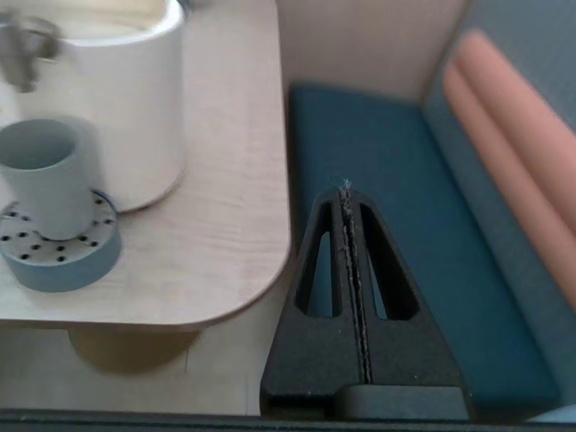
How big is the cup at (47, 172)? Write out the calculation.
True span: about 12.4 cm
Edge pixels: (18, 122), (82, 231)
Apparent span = sqrt((82 - 18)^2 + (231 - 122)^2) = 126 px
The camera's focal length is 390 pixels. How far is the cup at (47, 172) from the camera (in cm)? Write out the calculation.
Depth = focal length * true span / apparent span = 390 * 12.4 / 126 = 38.4 cm
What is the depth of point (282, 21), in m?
1.30
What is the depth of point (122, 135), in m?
0.43
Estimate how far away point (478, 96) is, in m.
1.14
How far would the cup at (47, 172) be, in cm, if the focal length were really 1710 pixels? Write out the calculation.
Depth = focal length * true span / apparent span = 1710 * 12.4 / 126 = 168.3 cm
